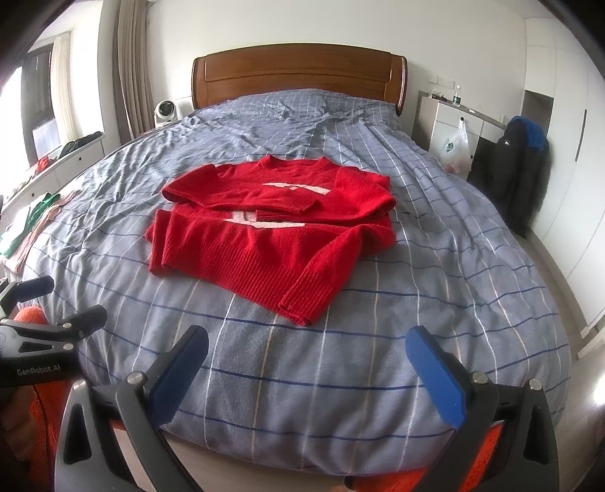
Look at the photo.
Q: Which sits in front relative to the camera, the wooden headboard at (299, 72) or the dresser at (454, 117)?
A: The dresser
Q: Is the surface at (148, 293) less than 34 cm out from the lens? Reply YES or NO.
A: YES
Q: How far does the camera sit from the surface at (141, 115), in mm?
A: 1561 mm
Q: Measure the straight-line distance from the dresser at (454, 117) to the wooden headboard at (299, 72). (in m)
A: 1.18 m
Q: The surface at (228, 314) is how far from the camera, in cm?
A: 23 cm
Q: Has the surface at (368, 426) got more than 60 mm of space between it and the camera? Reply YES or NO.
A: YES
